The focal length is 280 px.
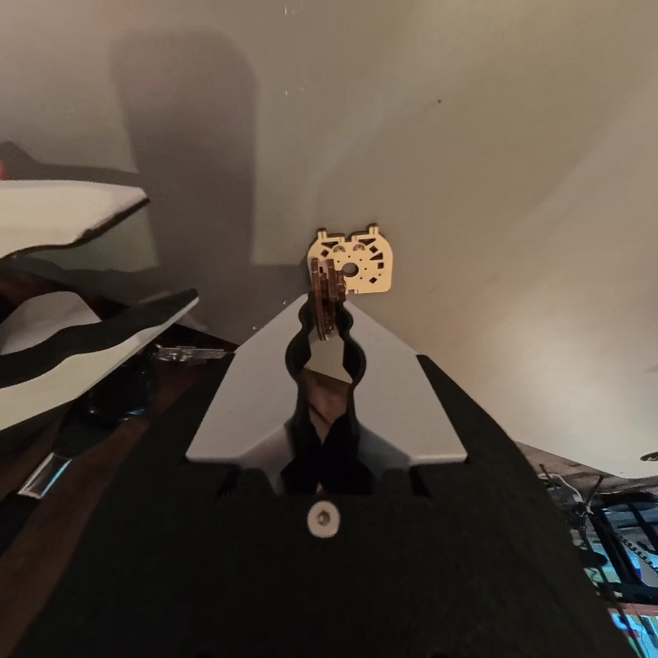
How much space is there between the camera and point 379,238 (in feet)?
0.45

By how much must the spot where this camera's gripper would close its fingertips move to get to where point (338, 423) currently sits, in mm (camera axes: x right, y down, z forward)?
(9, 99, 91)

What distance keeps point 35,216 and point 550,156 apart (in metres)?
0.18

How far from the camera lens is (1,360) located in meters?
0.10

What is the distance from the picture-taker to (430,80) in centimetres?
9.7

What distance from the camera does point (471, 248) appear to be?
5.61 inches

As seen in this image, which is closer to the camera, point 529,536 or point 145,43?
point 529,536

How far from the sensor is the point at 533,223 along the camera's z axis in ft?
0.43

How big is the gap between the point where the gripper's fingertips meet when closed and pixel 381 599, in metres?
0.12

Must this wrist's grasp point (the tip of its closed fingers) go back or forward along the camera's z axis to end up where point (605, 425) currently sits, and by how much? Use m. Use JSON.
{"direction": "forward", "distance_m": 0.123}

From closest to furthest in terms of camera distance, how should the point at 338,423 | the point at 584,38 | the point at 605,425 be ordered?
the point at 584,38
the point at 338,423
the point at 605,425

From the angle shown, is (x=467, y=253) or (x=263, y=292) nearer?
(x=467, y=253)

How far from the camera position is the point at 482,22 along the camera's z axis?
0.09 meters

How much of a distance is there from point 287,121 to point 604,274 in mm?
179

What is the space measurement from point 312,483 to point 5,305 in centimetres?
22.5

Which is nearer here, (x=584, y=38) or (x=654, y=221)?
(x=584, y=38)

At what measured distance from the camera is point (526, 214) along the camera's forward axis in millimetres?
129

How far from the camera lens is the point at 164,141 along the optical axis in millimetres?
113

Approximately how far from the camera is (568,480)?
7.612 feet

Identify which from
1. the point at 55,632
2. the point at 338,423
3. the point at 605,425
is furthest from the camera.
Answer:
the point at 605,425

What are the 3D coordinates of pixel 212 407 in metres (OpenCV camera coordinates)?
(-0.032, 0.022, 0.076)

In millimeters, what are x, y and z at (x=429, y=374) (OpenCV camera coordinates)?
(32, 14, 87)

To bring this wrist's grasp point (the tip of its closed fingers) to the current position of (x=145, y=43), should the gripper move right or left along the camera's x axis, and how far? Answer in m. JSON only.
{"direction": "left", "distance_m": 0.061}

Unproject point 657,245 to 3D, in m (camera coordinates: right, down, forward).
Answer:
(0.164, -0.041, 0.138)

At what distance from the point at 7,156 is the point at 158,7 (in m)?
0.09

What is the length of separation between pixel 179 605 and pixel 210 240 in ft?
0.46

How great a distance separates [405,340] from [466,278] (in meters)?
0.06
